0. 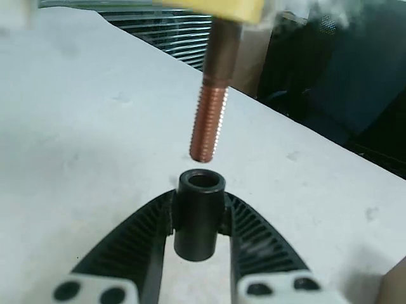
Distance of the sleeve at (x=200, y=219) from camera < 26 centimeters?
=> Yep.
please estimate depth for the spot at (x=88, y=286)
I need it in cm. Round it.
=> 7 centimeters.
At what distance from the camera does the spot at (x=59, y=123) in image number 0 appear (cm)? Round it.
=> 32 centimeters.
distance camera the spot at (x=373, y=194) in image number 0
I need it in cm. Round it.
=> 36 centimeters.
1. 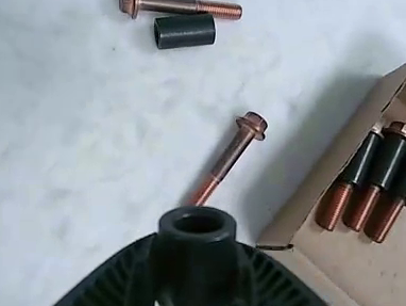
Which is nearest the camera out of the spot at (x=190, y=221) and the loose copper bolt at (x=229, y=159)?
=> The spot at (x=190, y=221).
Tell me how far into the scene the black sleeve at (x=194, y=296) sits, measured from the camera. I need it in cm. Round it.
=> 12 centimeters.
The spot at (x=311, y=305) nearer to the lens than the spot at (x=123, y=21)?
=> Yep.
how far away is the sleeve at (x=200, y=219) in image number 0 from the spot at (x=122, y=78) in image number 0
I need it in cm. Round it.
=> 38 centimeters.
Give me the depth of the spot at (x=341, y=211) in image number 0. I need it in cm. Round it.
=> 32 centimeters.
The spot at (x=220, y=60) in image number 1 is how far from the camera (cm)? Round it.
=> 30 centimeters.
